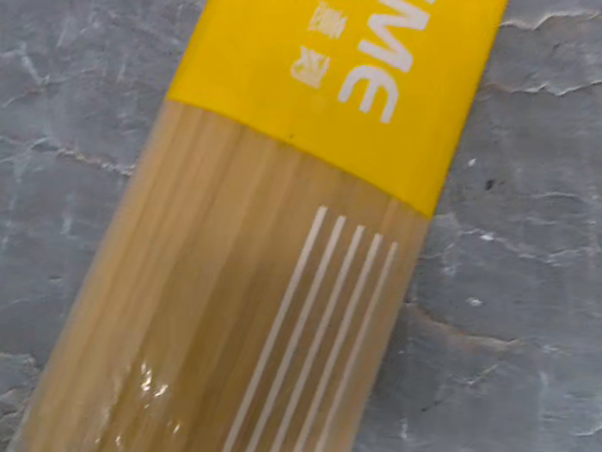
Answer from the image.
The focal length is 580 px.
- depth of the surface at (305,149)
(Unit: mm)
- 154 mm
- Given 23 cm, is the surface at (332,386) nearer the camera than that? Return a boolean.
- true
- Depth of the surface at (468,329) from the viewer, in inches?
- 6.8 in
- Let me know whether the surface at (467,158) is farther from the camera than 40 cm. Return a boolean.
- false
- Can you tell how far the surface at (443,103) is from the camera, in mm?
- 159 mm
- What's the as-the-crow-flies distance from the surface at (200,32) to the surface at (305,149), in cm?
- 4.7 cm
